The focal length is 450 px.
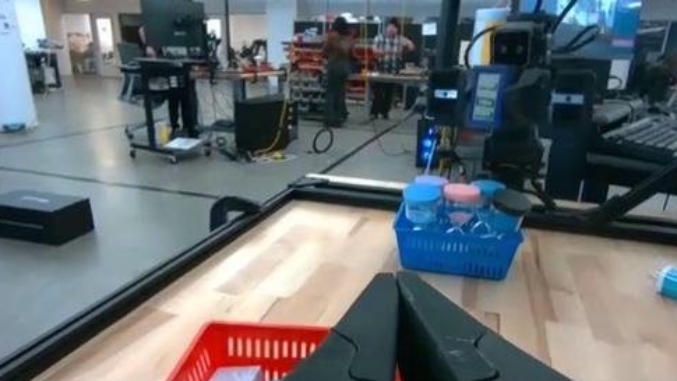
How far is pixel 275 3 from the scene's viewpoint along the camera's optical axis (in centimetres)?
505.1

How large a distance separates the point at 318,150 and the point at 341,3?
172.9cm

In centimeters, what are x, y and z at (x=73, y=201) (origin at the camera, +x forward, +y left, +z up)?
(269.5, 155.8, -6.8)

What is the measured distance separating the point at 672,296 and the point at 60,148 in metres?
5.292

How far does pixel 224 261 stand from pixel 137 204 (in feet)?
9.625

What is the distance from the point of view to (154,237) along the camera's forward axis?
8.830 ft

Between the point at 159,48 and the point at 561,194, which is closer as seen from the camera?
the point at 561,194

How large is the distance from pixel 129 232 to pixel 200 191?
2.645ft

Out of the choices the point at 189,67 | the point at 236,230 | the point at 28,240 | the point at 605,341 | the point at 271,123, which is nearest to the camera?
the point at 605,341

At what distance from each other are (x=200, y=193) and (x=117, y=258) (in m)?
1.104

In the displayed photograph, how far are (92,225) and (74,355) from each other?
272.2 centimetres

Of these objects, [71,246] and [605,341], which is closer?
[605,341]

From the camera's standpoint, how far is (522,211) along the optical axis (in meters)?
0.488

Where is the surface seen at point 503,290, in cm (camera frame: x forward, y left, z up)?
(50.8, -19.0, -11.6)

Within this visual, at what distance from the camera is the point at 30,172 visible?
3854 mm

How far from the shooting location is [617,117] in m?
0.992

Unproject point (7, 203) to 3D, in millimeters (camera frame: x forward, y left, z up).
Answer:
(2652, 1909, -74)

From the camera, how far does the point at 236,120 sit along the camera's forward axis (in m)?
4.309

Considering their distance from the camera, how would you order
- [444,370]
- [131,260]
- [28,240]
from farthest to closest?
[28,240] → [131,260] → [444,370]

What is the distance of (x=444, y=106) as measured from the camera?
566mm

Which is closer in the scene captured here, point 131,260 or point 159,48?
point 131,260

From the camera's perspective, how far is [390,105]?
17.649 ft

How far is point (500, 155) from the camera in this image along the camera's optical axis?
68.4cm
